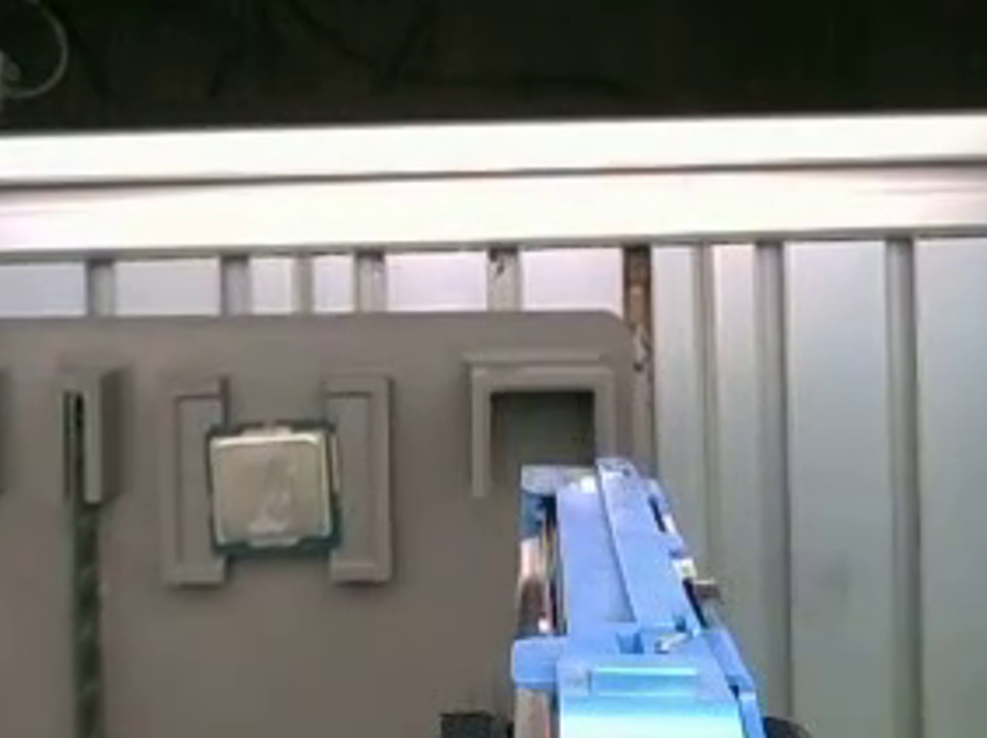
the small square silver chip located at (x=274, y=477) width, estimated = 3 centimetres
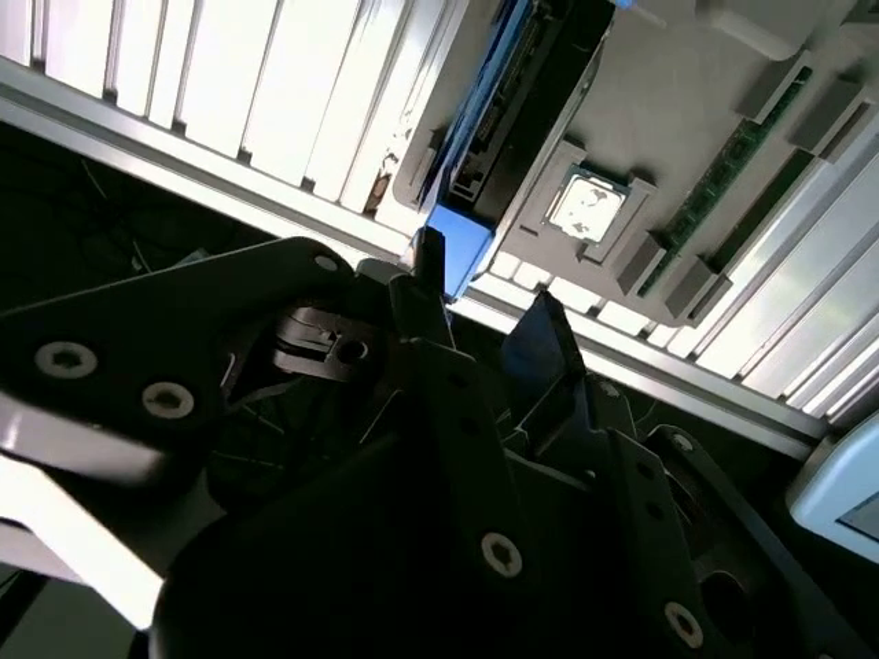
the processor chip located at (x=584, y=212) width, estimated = 3 centimetres
